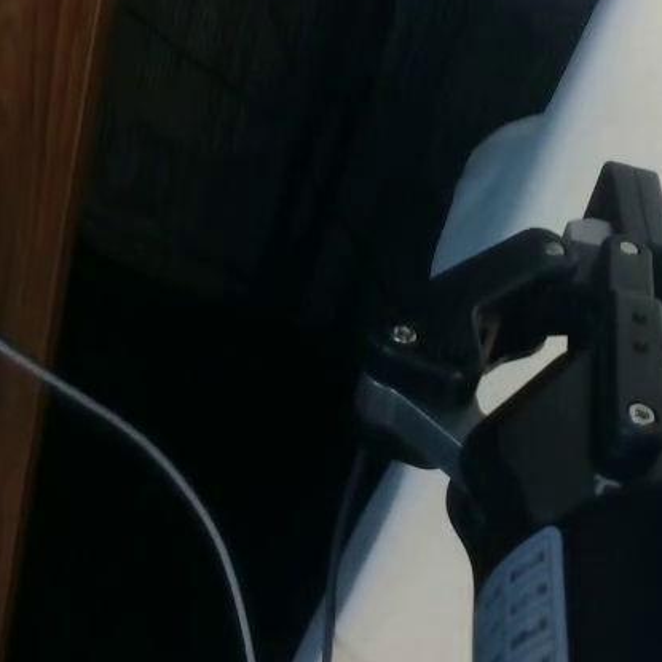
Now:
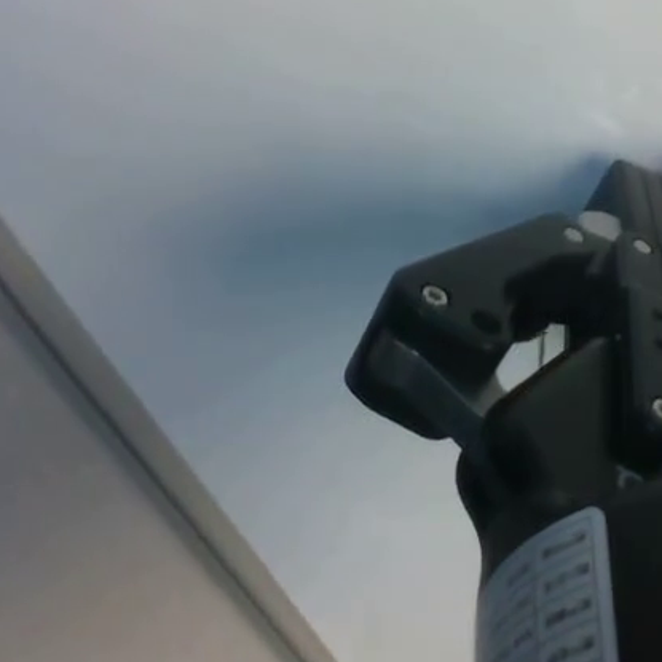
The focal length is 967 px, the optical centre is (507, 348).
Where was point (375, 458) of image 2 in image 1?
out of view
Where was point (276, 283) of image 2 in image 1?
out of view
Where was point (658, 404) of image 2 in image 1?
moved
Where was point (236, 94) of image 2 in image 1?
out of view
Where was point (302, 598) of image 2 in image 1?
out of view
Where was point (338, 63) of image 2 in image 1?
out of view
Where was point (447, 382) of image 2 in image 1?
moved
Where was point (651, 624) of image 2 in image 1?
on the gripper
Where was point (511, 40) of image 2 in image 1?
out of view
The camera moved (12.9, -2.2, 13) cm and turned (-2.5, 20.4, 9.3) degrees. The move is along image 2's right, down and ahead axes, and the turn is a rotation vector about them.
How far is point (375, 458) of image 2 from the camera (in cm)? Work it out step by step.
Same point in image 1: out of view, so can't triangulate
Depth ≈ 32.8 cm
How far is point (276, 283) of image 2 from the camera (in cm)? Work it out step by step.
Same point in image 1: out of view, so can't triangulate
Depth ≈ 28.1 cm
